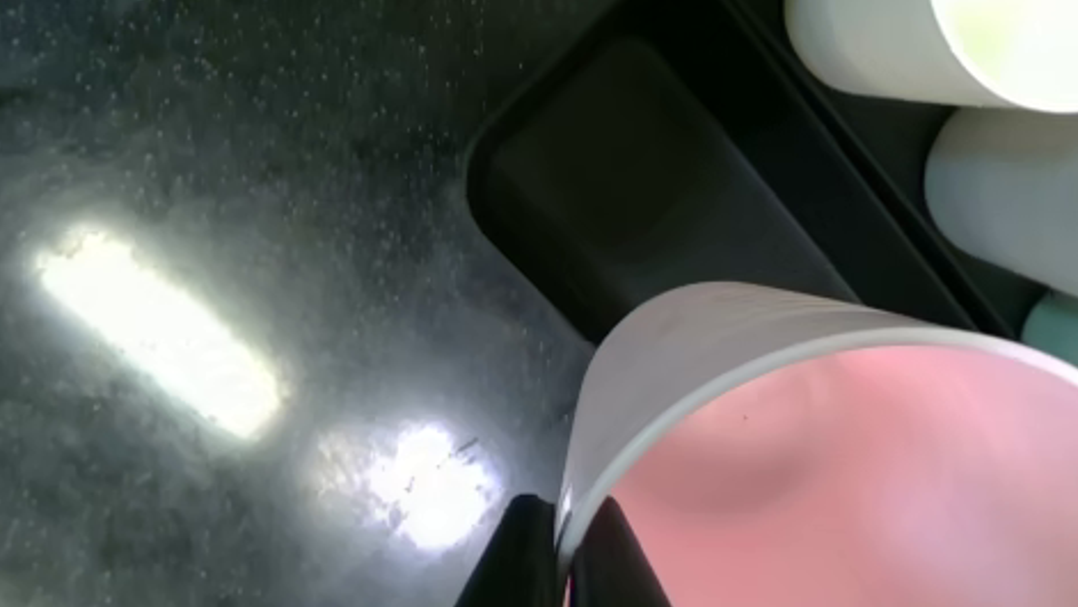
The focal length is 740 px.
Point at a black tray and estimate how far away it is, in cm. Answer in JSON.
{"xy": [662, 177], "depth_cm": 24.4}
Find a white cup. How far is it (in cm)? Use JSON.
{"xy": [973, 3], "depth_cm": 18.3}
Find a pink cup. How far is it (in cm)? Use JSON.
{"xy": [916, 511], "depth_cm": 13.1}
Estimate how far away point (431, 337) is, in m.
0.243
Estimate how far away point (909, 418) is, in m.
0.133
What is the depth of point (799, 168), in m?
0.244
